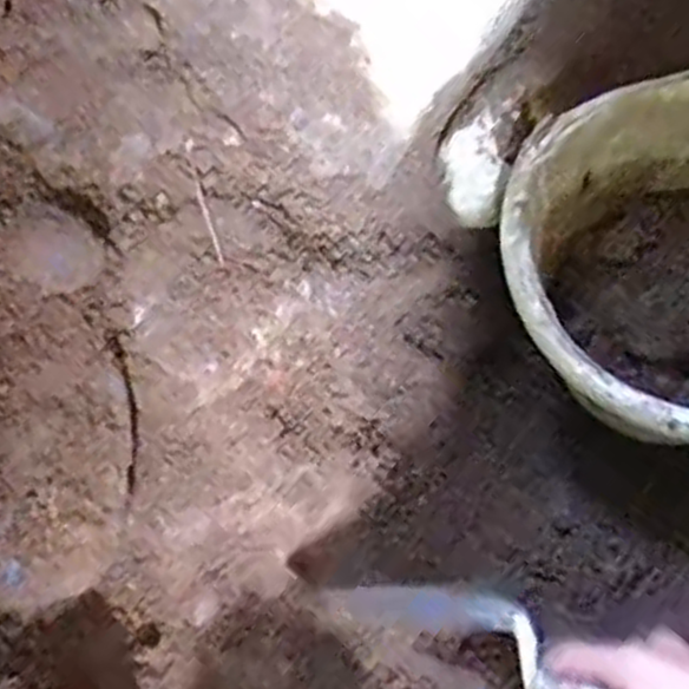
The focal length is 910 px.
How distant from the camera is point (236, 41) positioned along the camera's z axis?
0.653 metres

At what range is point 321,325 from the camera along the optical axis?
2.044 ft

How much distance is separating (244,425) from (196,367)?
0.049 m

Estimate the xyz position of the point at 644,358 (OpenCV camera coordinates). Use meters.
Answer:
(0.205, 0.009, 0.618)

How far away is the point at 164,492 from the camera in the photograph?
573mm

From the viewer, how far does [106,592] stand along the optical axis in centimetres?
58.1

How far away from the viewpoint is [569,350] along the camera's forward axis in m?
0.525

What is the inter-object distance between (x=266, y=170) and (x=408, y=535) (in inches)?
10.50

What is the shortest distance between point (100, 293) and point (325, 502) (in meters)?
0.190

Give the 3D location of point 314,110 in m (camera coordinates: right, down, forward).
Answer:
(-0.021, -0.167, 0.637)

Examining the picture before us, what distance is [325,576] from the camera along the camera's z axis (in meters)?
0.594

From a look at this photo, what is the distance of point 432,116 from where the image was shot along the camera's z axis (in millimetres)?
644

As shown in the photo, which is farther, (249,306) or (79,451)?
(249,306)

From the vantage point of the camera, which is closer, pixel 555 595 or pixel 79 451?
pixel 79 451

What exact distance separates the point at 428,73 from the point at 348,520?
1.012 feet

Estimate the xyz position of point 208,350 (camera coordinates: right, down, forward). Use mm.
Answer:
(-83, 3, 564)

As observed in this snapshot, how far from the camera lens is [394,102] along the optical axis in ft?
2.073

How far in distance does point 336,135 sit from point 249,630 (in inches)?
13.10

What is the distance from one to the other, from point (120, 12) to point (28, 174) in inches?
5.39

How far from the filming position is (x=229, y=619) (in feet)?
1.911
